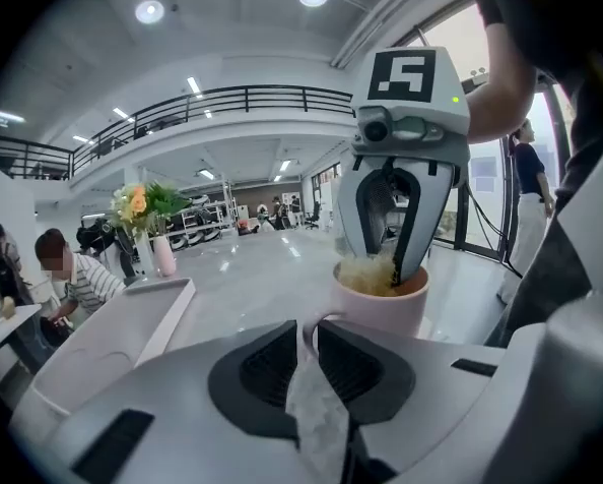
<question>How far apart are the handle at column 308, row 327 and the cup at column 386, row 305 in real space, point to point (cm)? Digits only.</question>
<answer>5.9</answer>
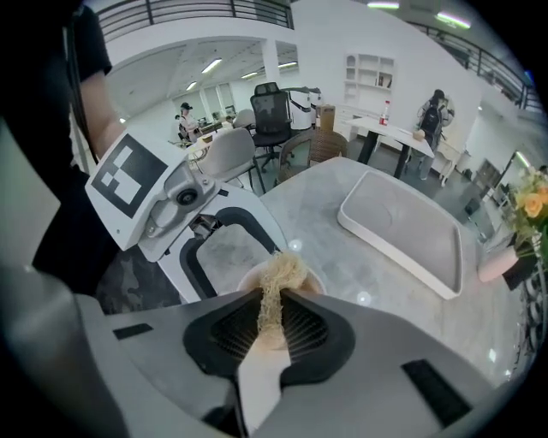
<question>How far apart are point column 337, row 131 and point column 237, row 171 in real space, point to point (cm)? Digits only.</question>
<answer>255.9</answer>
